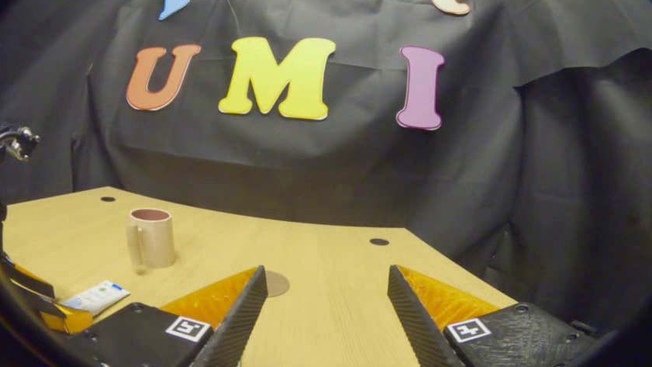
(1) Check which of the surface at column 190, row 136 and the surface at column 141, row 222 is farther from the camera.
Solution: The surface at column 190, row 136 is further away.
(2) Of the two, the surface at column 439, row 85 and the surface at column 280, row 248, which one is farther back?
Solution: the surface at column 439, row 85
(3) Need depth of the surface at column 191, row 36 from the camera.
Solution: 71.2 centimetres from the camera.
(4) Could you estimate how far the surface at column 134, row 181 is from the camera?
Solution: I'd say 75.1 centimetres.
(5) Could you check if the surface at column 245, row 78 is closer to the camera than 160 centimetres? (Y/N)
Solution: Y
